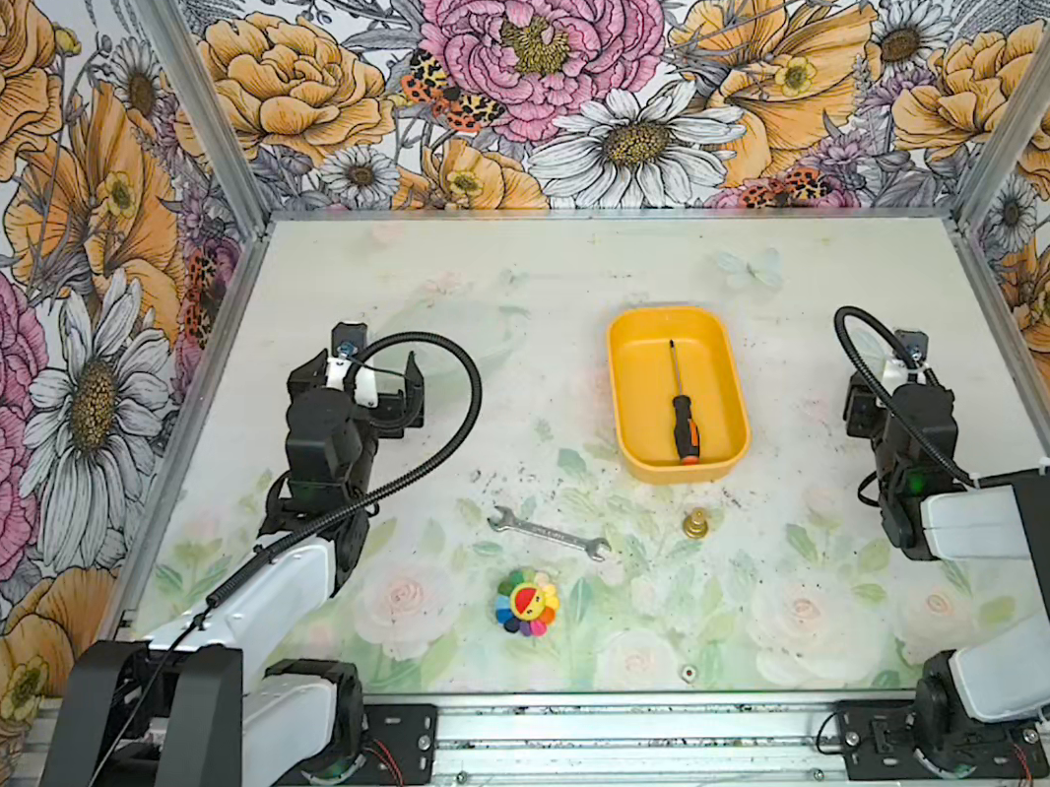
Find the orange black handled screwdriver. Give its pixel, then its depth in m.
(688, 439), 0.942 m
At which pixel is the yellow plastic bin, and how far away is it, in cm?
(709, 361), 105.6 cm
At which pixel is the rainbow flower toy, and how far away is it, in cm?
(526, 597), 83.2 cm
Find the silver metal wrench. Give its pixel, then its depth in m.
(507, 522), 0.901 m
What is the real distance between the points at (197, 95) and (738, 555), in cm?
95.6
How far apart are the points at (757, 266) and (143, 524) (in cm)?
92.7
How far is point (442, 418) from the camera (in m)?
1.002
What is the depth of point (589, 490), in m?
0.936
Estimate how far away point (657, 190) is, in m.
1.255
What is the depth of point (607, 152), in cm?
118.6
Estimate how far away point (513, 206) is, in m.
1.273
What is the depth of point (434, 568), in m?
0.874
